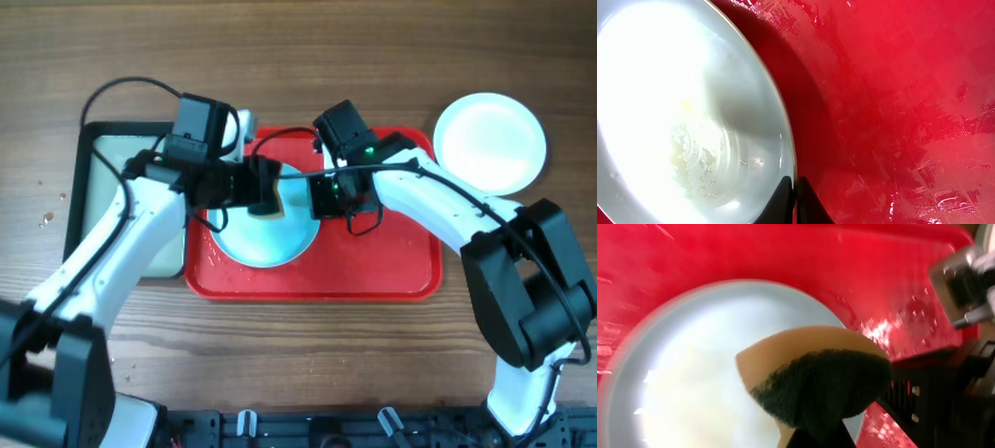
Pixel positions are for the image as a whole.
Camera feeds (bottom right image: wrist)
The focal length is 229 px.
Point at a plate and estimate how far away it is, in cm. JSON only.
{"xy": [689, 384], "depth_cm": 16.1}
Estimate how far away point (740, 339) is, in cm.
17.3
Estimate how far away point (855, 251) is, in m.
0.212
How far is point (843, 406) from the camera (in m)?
0.086
